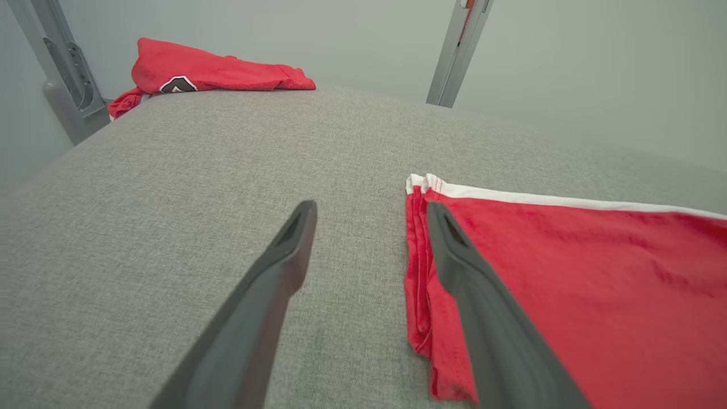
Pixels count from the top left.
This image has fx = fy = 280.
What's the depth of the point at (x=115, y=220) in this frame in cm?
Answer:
Around 19cm.
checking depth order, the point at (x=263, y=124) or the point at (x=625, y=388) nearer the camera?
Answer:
The point at (x=625, y=388).
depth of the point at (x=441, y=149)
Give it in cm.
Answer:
Around 31cm.
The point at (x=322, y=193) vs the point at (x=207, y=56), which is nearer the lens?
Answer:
The point at (x=322, y=193).
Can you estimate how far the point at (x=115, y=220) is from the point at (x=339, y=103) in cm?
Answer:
Around 26cm.
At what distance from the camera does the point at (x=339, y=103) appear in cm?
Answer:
Around 36cm.
